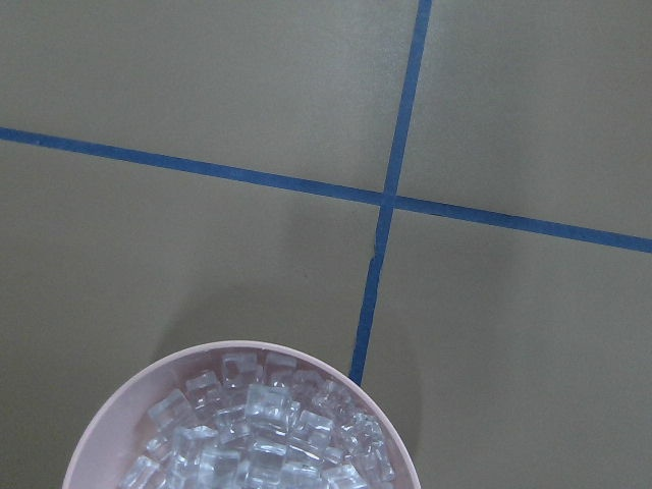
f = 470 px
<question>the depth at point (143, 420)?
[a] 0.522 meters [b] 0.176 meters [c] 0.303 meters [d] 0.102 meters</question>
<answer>[c]</answer>
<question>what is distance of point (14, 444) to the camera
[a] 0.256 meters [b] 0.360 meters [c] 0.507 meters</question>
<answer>[b]</answer>
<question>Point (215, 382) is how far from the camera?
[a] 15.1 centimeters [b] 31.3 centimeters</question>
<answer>[b]</answer>
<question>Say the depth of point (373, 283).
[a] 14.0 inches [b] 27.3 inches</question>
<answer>[a]</answer>
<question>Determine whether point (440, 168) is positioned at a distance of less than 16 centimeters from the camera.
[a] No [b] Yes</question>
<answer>[a]</answer>
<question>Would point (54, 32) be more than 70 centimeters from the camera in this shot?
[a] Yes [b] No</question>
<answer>[b]</answer>
